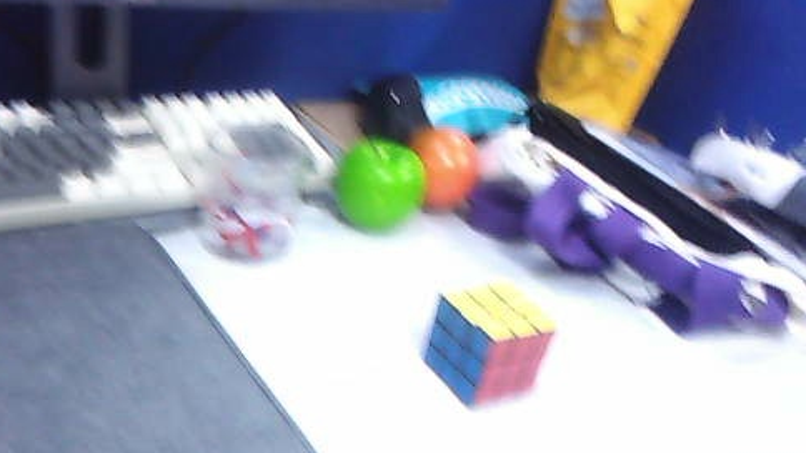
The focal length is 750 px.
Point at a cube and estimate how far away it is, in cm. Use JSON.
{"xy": [488, 338], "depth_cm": 46.1}
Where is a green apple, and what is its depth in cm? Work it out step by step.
Pixel: (382, 172)
Edge pixels: (335, 184), (425, 184)
Apparent span = 425 − 335 = 90 px
True span ≈ 7.8 cm
Depth = focal length × true span ÷ apparent span = 750 × 7.8 ÷ 90 = 65.0 cm
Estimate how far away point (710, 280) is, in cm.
58.1
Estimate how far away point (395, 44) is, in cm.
86.5
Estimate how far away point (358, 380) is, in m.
0.49
